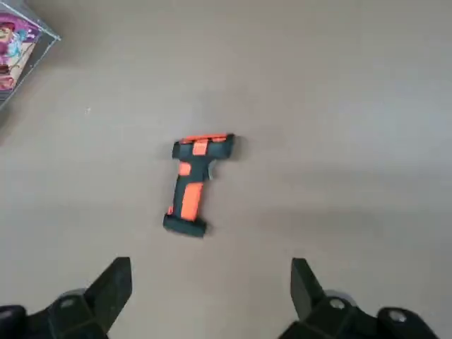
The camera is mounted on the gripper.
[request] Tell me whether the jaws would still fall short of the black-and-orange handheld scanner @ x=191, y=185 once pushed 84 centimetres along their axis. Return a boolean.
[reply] False
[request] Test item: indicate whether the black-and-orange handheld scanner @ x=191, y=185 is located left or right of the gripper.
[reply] Left
